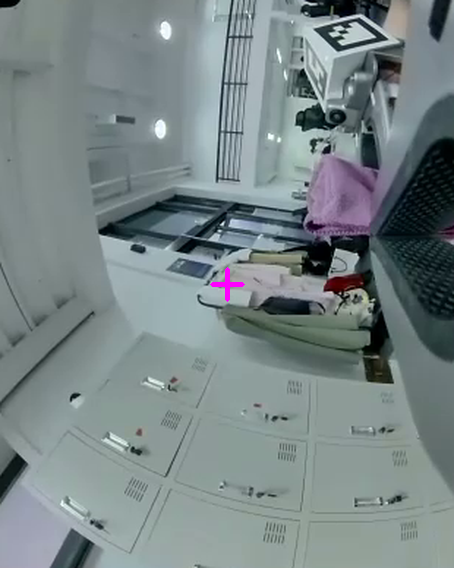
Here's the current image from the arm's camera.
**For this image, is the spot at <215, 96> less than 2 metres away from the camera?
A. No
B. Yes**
A

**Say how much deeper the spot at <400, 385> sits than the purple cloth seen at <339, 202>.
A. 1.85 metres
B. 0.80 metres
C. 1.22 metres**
B

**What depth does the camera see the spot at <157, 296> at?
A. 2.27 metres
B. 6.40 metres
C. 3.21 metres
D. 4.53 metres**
A

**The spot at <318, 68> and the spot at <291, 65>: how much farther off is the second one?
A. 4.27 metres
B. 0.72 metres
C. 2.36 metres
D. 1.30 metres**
A

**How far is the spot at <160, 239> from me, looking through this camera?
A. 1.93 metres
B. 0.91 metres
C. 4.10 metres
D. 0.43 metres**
C

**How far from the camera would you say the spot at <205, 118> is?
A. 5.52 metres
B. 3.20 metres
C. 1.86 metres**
A

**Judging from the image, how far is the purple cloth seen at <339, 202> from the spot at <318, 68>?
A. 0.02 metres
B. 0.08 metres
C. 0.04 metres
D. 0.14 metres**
D

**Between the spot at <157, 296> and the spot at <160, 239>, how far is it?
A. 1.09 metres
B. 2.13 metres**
B

